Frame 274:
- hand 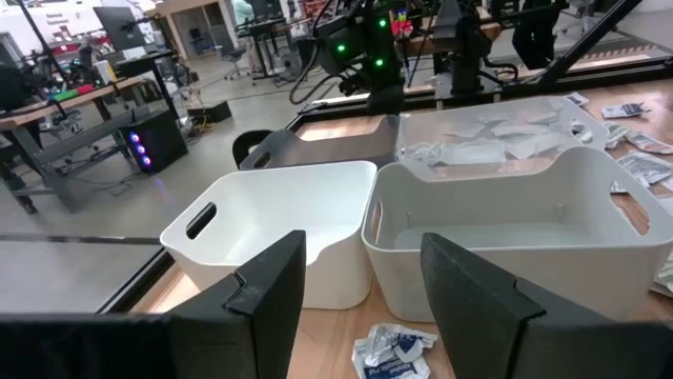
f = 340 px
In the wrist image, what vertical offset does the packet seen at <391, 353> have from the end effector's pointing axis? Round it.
Down 15 centimetres.
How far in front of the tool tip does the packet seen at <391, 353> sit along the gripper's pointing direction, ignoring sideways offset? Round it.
11 centimetres.
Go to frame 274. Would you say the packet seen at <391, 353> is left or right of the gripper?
Right.
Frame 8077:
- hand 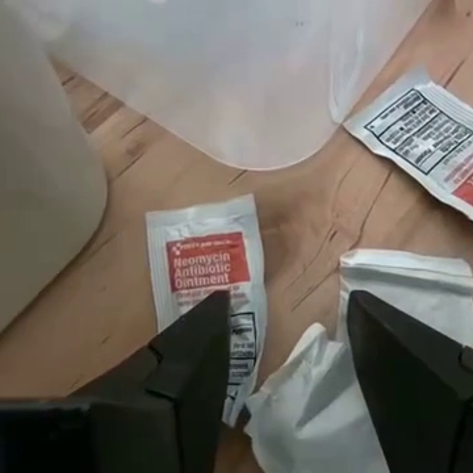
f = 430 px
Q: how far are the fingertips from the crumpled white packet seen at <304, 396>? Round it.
2 centimetres.
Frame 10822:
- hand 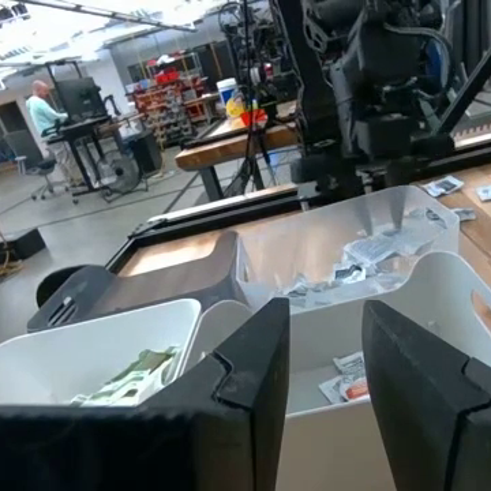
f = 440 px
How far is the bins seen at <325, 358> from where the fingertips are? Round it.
27 centimetres.
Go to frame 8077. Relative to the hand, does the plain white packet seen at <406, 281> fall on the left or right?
Right.
